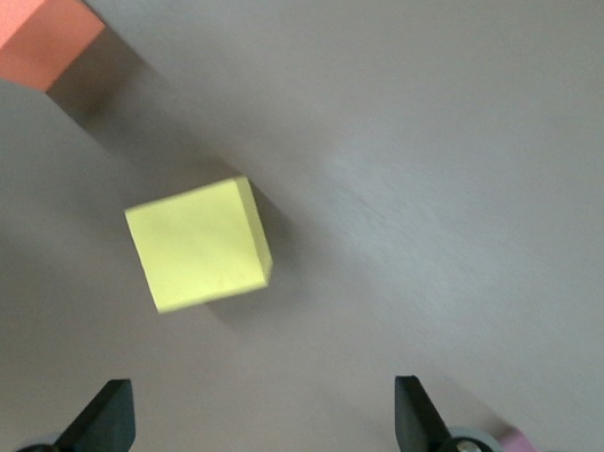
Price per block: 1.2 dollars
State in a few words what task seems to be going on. Picking up colored blocks
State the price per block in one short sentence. The price per block is 1.2 dollars.
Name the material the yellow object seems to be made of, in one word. Foam
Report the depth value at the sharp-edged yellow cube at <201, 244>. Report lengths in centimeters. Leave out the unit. 23.8
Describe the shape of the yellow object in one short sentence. The yellow object is shaped like a cube.
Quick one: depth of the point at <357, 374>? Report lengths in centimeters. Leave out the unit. 31.3
